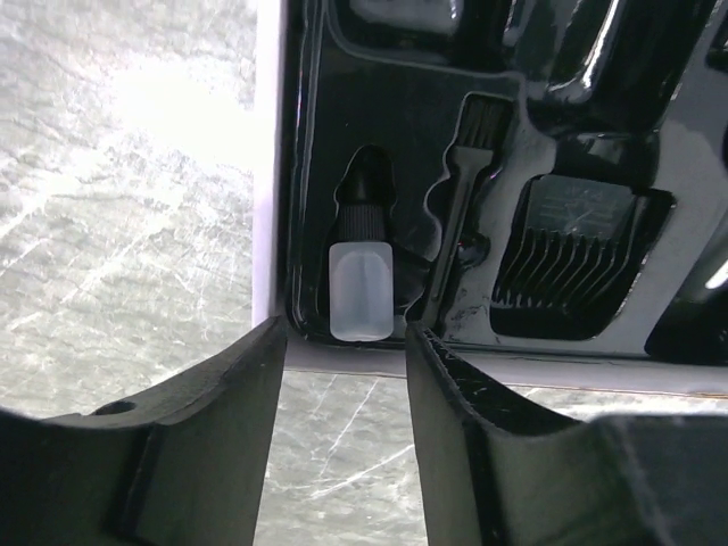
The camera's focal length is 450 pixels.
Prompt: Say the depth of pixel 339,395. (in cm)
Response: 25.2 centimetres.

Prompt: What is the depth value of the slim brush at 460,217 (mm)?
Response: 138 millimetres.

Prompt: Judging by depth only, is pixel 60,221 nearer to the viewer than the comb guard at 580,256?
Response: No.

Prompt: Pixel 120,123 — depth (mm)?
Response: 170 millimetres.

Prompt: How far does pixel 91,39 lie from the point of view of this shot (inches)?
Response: 6.1 inches.

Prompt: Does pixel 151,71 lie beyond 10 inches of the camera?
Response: No.

